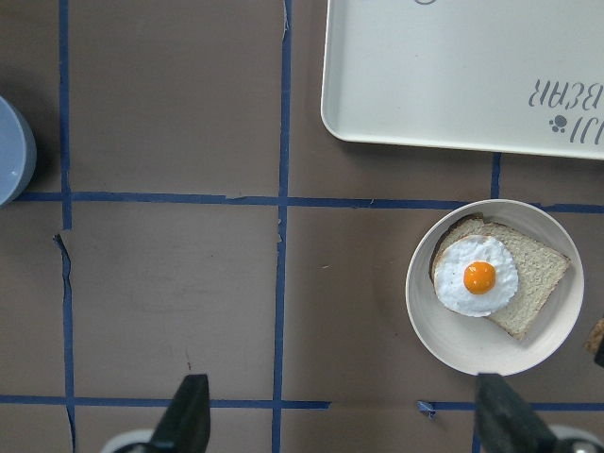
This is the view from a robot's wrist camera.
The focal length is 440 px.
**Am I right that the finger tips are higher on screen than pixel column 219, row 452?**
Yes.

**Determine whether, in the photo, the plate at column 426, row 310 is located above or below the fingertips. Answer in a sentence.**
The plate at column 426, row 310 appears above the fingertips in the photo.

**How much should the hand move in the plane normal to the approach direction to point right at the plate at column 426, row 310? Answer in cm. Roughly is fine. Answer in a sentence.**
The gripper should go 12 cm to the right and 7 cm down.

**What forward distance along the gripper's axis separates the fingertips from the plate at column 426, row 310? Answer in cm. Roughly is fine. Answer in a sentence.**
Projected onto the approach axis, the distance from the fingertips to the plate at column 426, row 310 comes to 33 cm.

